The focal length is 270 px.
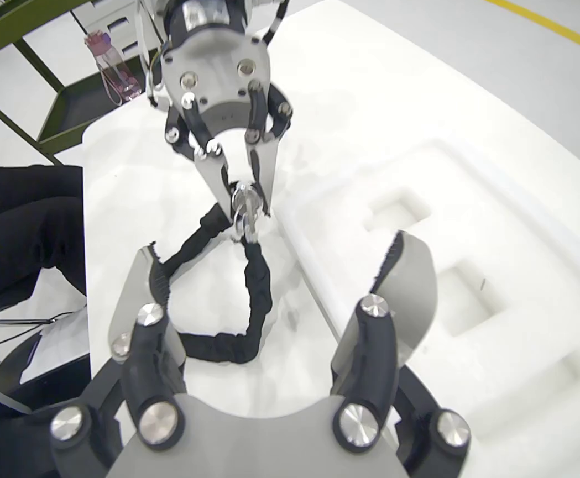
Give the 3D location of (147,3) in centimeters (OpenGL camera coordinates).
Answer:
(-10.5, 17.4, -17.9)

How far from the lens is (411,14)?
1577 millimetres

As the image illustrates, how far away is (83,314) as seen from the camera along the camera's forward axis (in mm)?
585

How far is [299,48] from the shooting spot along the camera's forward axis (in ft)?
1.528

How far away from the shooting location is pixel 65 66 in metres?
2.065

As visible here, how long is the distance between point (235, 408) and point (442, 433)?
0.741 feet

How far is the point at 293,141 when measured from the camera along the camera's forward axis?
1.221 feet

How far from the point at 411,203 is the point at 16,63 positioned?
13.640ft

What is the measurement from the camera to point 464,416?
184 millimetres

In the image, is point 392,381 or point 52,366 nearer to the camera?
point 392,381

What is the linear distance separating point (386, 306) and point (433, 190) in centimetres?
22.6

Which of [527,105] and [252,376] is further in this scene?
[527,105]

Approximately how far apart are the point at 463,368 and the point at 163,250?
13.35 inches

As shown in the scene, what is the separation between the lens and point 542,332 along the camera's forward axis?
197mm

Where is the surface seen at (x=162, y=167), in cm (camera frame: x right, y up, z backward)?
(-20.6, 11.2, -40.5)

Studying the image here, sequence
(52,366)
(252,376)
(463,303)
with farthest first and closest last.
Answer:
(52,366)
(252,376)
(463,303)

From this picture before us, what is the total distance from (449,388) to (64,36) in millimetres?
4061

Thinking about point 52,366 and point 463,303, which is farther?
point 52,366

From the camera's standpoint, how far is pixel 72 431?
5.8 centimetres

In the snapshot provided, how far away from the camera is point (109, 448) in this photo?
0.203ft

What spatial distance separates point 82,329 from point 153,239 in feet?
1.370

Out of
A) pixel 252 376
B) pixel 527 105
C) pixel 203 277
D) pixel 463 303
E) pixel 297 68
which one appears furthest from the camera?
pixel 527 105

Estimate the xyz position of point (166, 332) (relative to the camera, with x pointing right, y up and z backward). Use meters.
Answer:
(-0.039, -0.030, -0.078)
